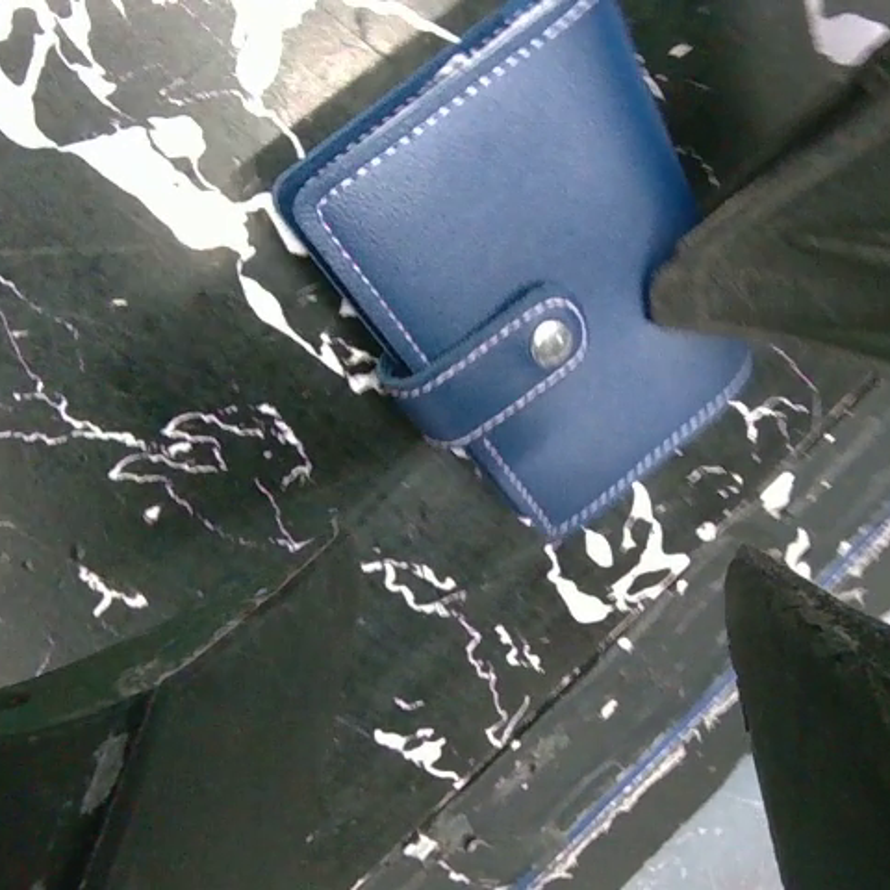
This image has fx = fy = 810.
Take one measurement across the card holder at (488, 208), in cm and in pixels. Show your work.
True size ≈ 10.3 cm
Edges: (423, 67), (657, 463)
Size in pixels = √((657 − 423)² + (463 − 67)²) = 460 px
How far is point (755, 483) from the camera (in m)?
0.261
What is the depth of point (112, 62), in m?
0.127
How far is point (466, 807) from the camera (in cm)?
26.1
